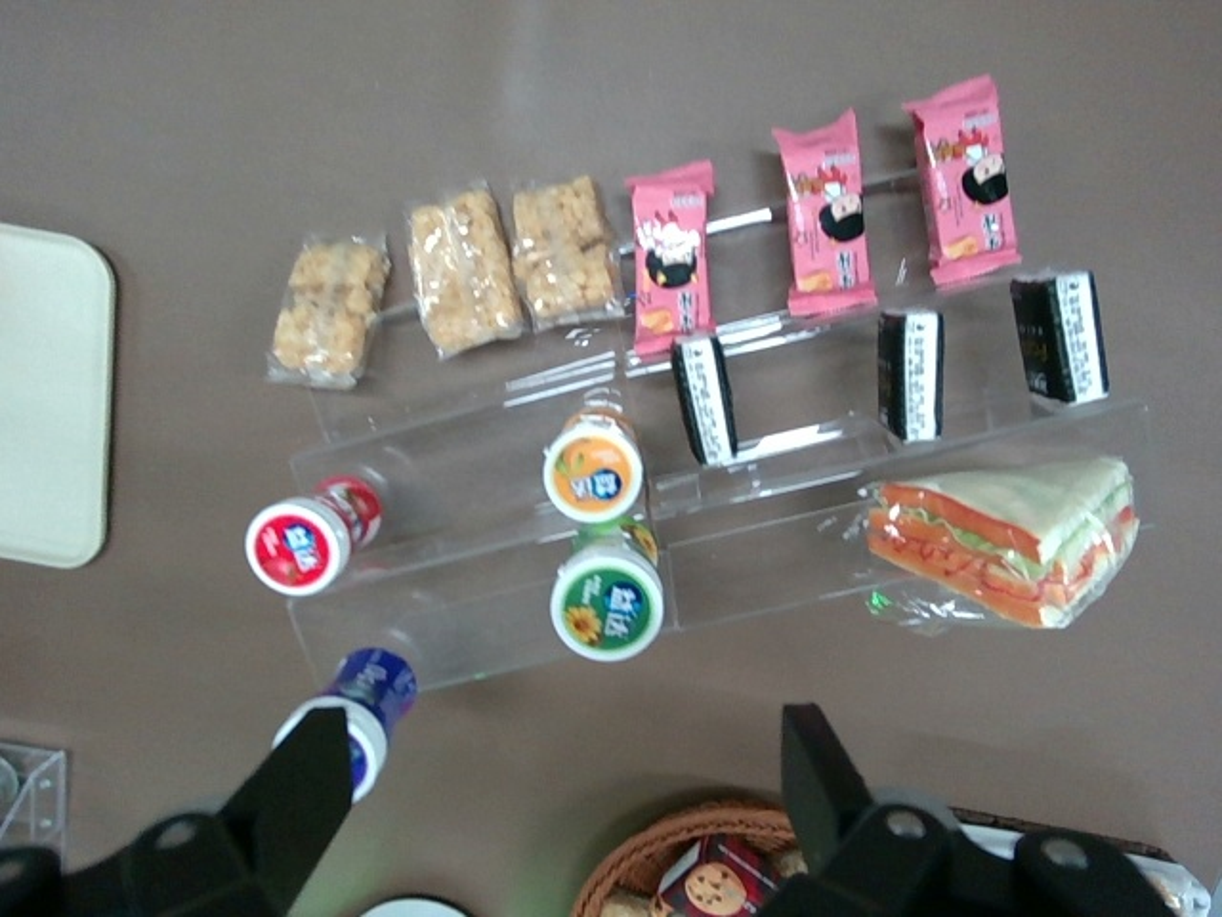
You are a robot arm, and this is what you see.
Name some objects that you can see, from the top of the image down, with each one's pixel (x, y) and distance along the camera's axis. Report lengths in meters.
pink snack package: [961, 161]; 0.465 m
pink snack package: [821, 167]; 0.468 m
pink snack package: [669, 209]; 0.477 m
cookie package: [459, 253]; 0.519 m
cookie package: [564, 256]; 0.507 m
cookie package: [335, 285]; 0.524 m
white tray: [56, 291]; 0.564 m
black and white package: [911, 342]; 0.413 m
black and white package: [1062, 348]; 0.412 m
black and white package: [697, 362]; 0.419 m
clear plastic container: [778, 533]; 0.585 m
wrapped sandwich: [1032, 545]; 0.323 m
clear acrylic display stand: [459, 579]; 0.601 m
brown wicker basket: [638, 864]; 0.608 m
cookie package: [720, 875]; 0.569 m

